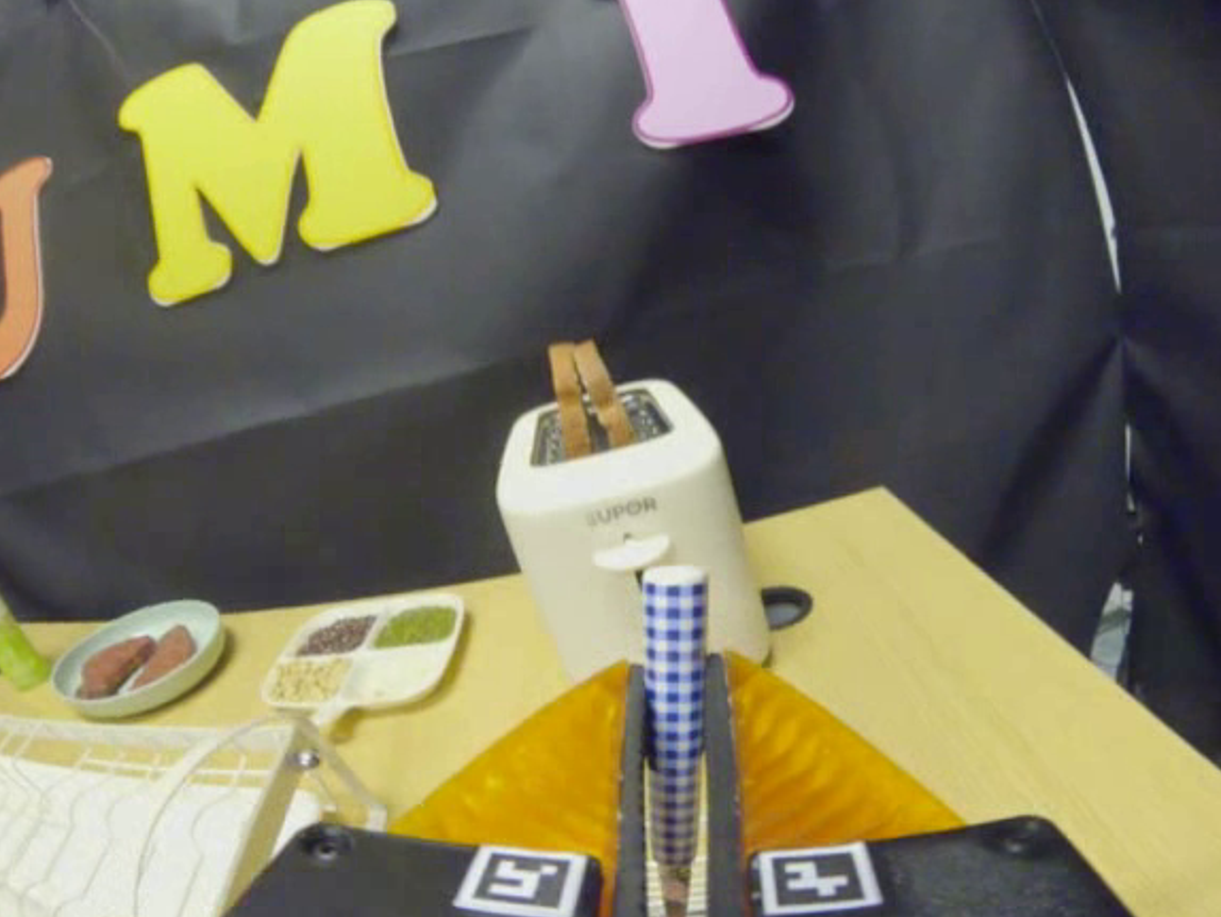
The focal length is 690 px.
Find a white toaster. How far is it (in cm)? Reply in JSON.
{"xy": [628, 518], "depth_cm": 30.6}
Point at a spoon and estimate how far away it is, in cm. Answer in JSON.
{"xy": [673, 698], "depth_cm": 11.7}
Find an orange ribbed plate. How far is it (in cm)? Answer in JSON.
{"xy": [820, 773], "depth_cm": 8.7}
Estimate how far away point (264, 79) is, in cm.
54.9
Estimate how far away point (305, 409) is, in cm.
60.4
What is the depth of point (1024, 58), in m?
0.59
